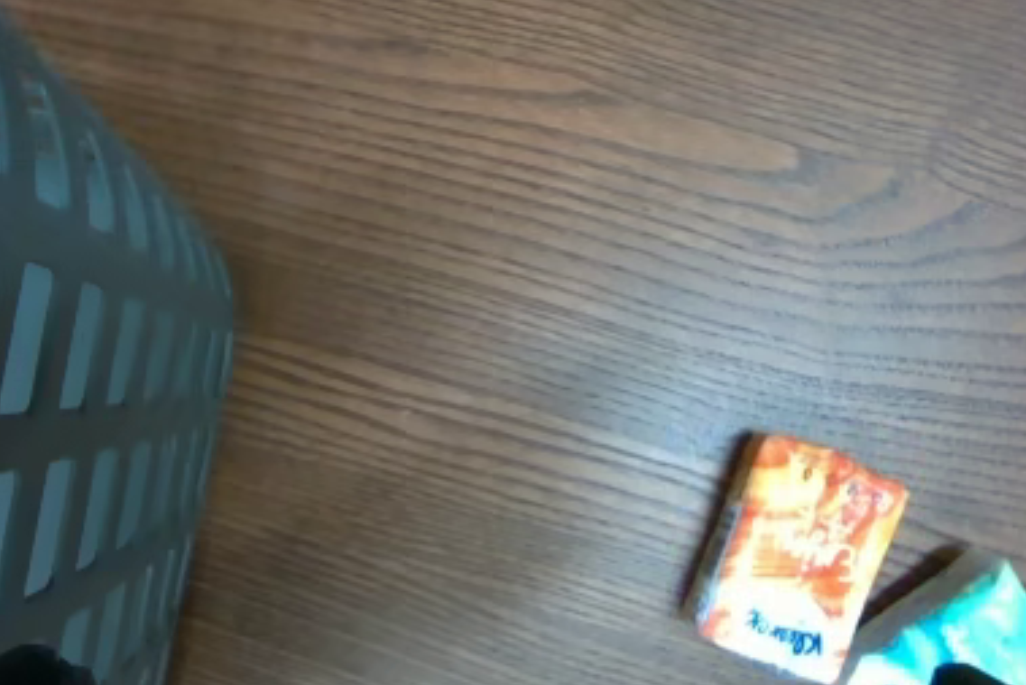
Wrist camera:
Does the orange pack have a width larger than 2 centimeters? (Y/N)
Y

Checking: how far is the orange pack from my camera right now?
approximately 30.4 centimeters

